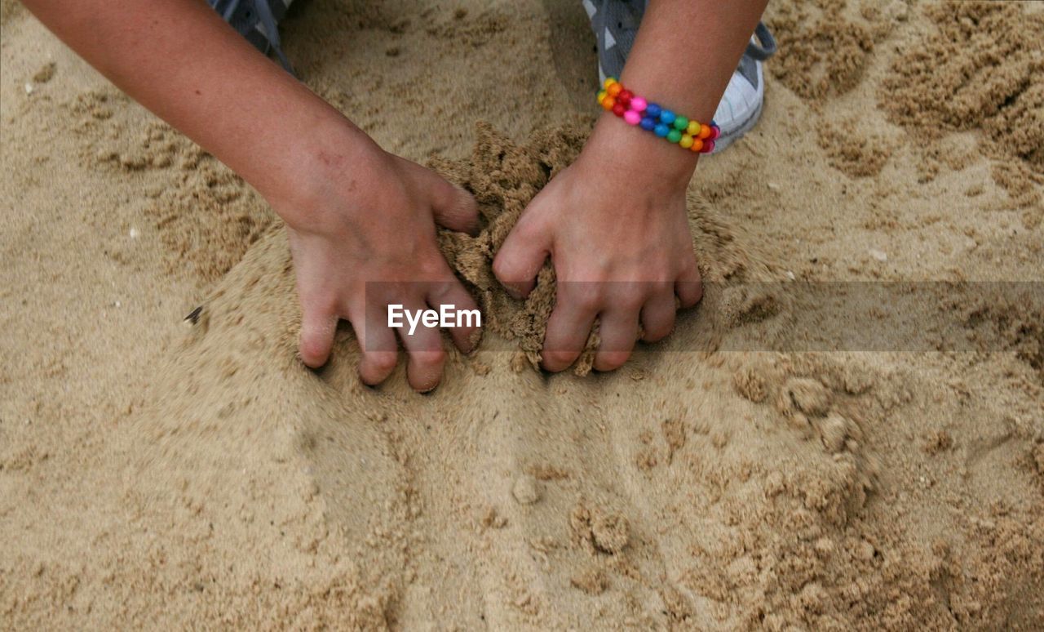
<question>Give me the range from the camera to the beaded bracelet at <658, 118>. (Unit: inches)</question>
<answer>21.9 in.</answer>
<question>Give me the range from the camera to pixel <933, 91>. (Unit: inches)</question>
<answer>28.6 in.</answer>
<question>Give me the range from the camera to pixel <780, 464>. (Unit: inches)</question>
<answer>21.6 in.</answer>
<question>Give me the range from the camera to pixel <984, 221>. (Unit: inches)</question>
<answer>26.1 in.</answer>
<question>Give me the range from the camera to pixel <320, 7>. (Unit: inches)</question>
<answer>30.5 in.</answer>
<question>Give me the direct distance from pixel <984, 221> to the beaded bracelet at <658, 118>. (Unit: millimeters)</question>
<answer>Estimated: 214 mm.</answer>
